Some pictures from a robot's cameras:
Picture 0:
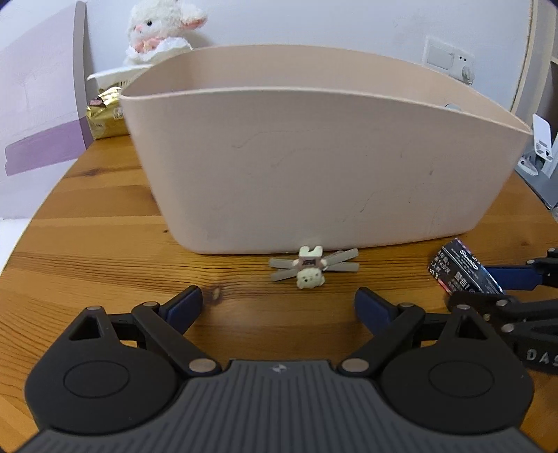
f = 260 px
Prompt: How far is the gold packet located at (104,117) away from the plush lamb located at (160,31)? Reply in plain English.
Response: The estimated distance from the plush lamb located at (160,31) to the gold packet located at (104,117) is 7.1 inches.

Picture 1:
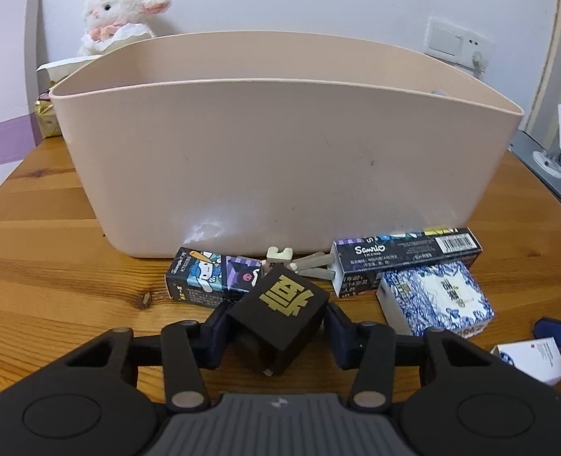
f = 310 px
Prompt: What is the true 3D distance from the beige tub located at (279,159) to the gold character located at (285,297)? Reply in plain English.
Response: The distance separating the beige tub located at (279,159) and the gold character located at (285,297) is roughly 2.4 inches.

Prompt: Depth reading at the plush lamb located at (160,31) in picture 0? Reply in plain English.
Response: The depth of the plush lamb located at (160,31) in picture 0 is 12.5 inches.

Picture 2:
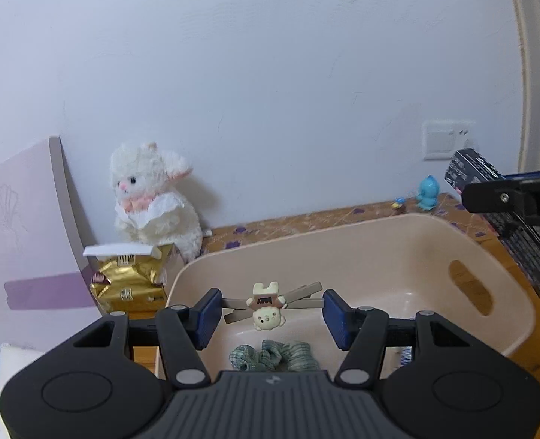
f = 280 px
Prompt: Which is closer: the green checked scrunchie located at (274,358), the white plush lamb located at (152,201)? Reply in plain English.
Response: Looking at the green checked scrunchie located at (274,358) and the white plush lamb located at (152,201), what sits nearer the lens is the green checked scrunchie.

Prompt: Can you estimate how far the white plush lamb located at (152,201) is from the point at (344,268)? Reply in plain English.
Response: The Euclidean distance from the point at (344,268) to the white plush lamb located at (152,201) measures 12.5 inches.

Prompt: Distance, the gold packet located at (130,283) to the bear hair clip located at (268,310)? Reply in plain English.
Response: As the crow flies, the gold packet located at (130,283) to the bear hair clip located at (268,310) is 12.4 inches.

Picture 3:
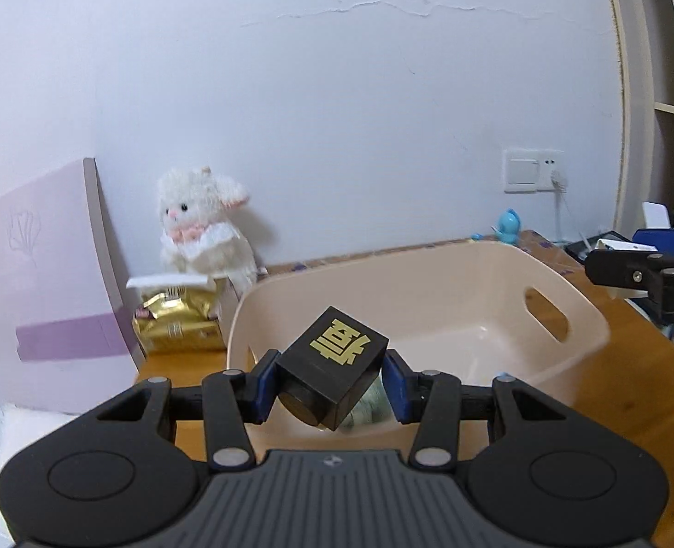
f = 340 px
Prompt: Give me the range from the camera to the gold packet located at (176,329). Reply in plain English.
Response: Measured from the camera, the gold packet located at (176,329) is 16.6 inches away.

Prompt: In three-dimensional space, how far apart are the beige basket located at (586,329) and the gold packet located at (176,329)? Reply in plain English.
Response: Between the beige basket located at (586,329) and the gold packet located at (176,329), the distance is 18.5 inches.

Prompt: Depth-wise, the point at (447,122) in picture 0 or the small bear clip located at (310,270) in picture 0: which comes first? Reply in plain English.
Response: Of the point at (447,122) in picture 0 and the small bear clip located at (310,270) in picture 0, the one in front from the camera's view is the point at (447,122) in picture 0.

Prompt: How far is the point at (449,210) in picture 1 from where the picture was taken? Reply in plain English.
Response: The camera's distance to the point at (449,210) in picture 1 comes out to 7.2 inches.

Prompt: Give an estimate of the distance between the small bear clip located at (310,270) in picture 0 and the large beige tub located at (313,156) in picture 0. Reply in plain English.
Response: The distance separating the small bear clip located at (310,270) in picture 0 and the large beige tub located at (313,156) in picture 0 is roughly 3.0 inches.

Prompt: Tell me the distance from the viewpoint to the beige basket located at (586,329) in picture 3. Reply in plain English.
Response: Along the camera's viewing axis, the beige basket located at (586,329) in picture 3 is 9.4 inches out.

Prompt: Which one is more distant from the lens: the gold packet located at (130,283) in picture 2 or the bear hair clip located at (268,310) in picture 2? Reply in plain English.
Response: Comparing the bear hair clip located at (268,310) in picture 2 and the gold packet located at (130,283) in picture 2, the more distant object is the gold packet.

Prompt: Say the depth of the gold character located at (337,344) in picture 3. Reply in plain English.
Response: The camera sees the gold character located at (337,344) in picture 3 at a depth of 5.4 inches.

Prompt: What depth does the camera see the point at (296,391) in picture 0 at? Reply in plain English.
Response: Seen from the camera, the point at (296,391) in picture 0 lies at a depth of 2.0 inches.

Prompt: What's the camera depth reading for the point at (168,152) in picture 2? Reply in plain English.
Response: The camera is separated from the point at (168,152) in picture 2 by 17.6 inches.

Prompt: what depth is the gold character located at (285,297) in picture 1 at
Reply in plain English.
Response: The z-distance from the camera to the gold character located at (285,297) in picture 1 is 5.4 inches.

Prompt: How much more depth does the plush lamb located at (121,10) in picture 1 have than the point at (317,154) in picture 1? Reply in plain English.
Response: Along the depth axis, the plush lamb located at (121,10) in picture 1 lies beyond the point at (317,154) in picture 1 by 8.1 inches.

